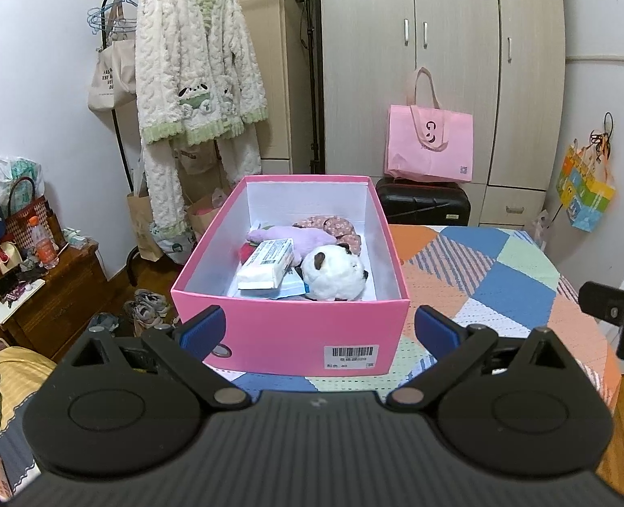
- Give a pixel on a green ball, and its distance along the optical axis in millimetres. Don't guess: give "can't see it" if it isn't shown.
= can't see it
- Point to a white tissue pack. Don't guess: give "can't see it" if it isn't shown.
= (267, 263)
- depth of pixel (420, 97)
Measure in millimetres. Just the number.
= 956
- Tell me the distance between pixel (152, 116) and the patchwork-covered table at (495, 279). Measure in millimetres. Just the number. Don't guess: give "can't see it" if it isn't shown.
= 892
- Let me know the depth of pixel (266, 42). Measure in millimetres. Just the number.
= 997
